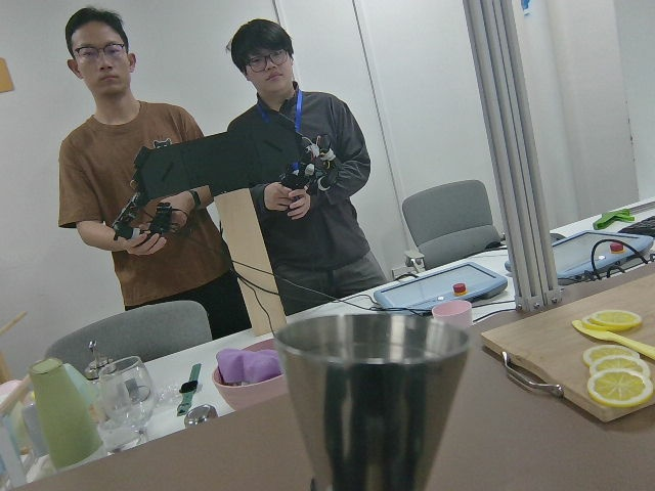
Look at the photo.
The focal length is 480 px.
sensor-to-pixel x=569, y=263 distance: 1.15 m
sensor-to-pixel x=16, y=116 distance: 2.22 m
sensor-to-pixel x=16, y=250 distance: 2.28 m
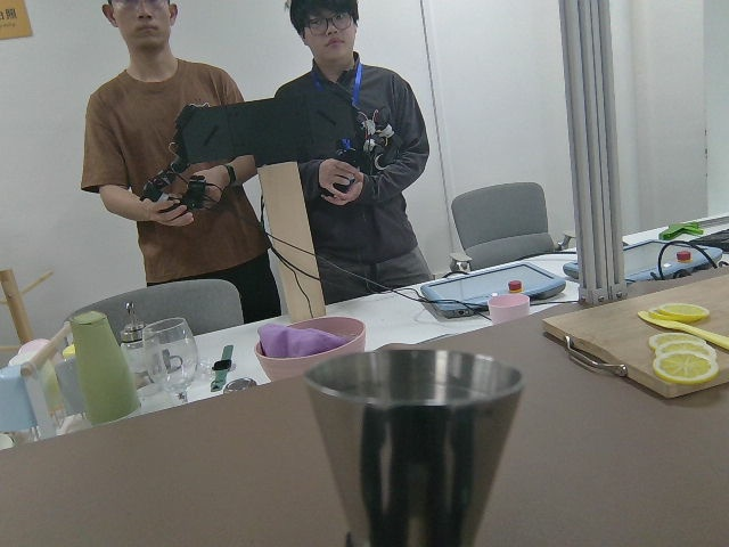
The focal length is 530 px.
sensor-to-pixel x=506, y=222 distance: 2.44 m
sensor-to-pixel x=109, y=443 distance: 0.64 m
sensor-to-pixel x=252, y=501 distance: 0.48 m
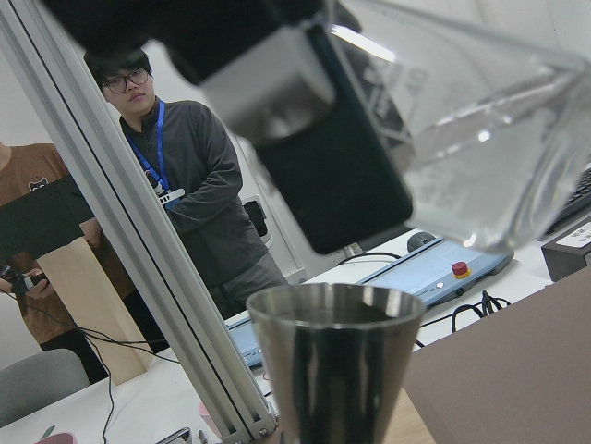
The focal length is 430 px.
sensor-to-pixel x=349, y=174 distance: 0.14 m
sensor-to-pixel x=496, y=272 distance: 0.84 m
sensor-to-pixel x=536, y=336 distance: 0.49 m
